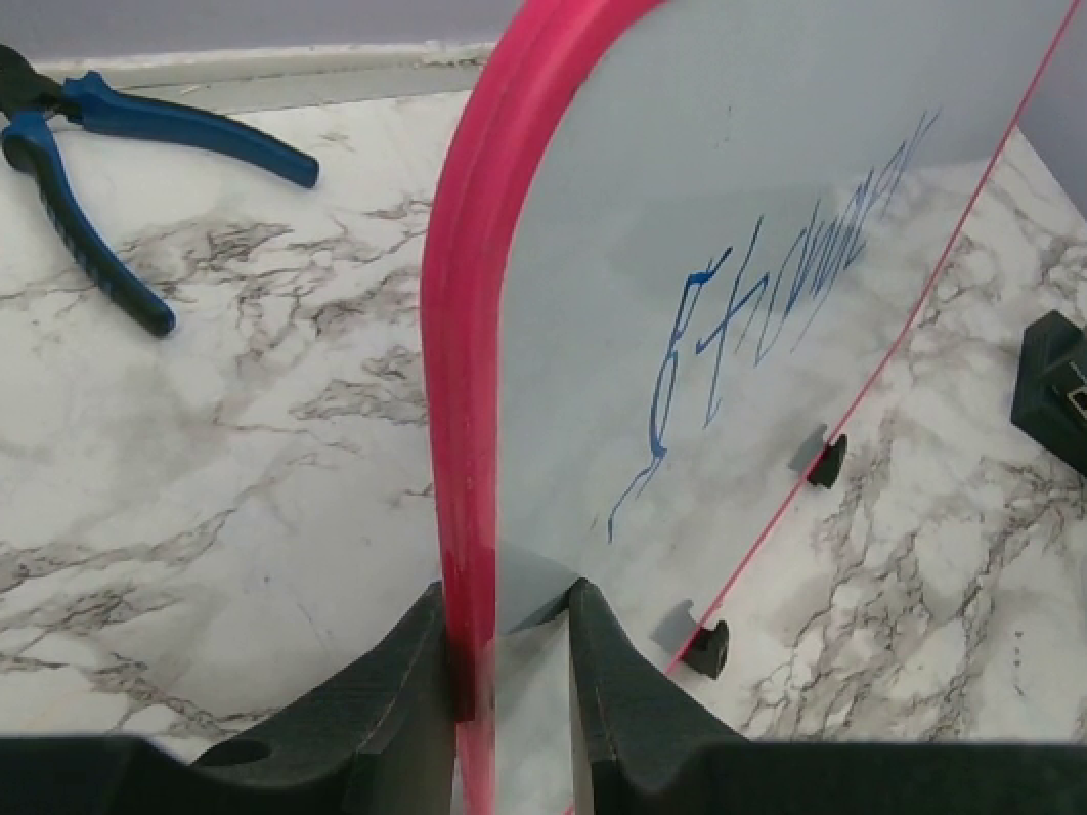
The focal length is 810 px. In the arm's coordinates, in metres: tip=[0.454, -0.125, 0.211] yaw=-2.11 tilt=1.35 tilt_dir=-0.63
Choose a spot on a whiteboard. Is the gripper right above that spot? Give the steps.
Whiteboard: pixel (682, 256)
Where the gripper would land: (515, 602)
Offset right in the image ≈ 0.001 m
Offset up in the image ≈ 0.029 m
Image right, in the arm's axes = (cos(yaw), sin(yaw)) = (cos(-2.11), sin(-2.11)) = (-0.513, -0.858)
Image up, in the arm's axes = (-sin(yaw), cos(yaw)) = (0.858, -0.513)
Move = offset right × image right + offset up × image up = 0.001 × (-0.513, -0.858) + 0.029 × (0.858, -0.513) = (0.024, -0.016) m
Goal = tip + move = (0.454, -0.125) + (0.024, -0.016) = (0.478, -0.141) m
Distance to move = √(0.024² + (-0.016)²) = 0.029 m
Lined up (within 0.02 m)? 0.029 ≥ 0.02, so no
